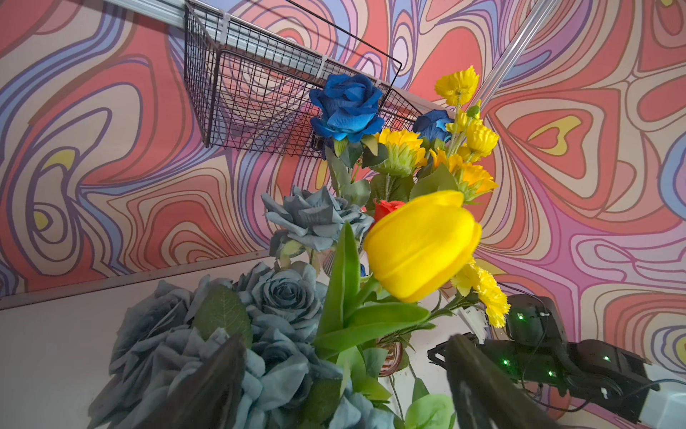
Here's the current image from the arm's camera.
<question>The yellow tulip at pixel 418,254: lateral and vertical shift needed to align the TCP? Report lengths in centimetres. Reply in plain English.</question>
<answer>Shift it 2.6 cm to the right and 3.6 cm up.</answer>
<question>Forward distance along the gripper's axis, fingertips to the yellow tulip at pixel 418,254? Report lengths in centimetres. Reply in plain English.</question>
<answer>Around 0.8 cm forward.</answer>
